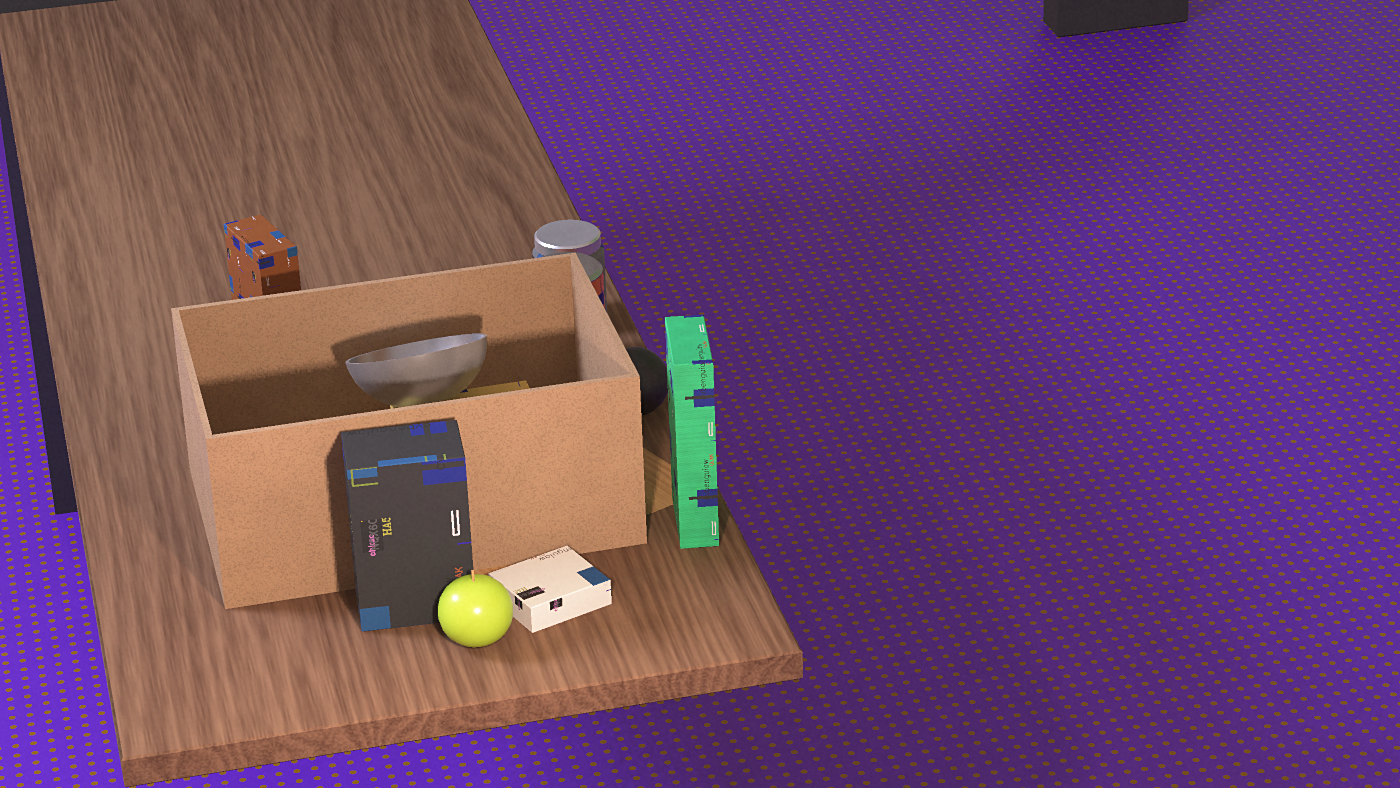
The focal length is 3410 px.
Tell me the distance from the viewpoint to the surface at (x=528, y=253). Answer in metres. -> 3.60 metres
The surface at (x=145, y=503) — depth, in metres? -> 3.15 metres
what is distance of the box @ (x=692, y=431) to the camera
Answer in metres. -> 2.99 metres
camera to the surface at (x=870, y=438) distance pls
Answer in metres. -> 4.71 metres
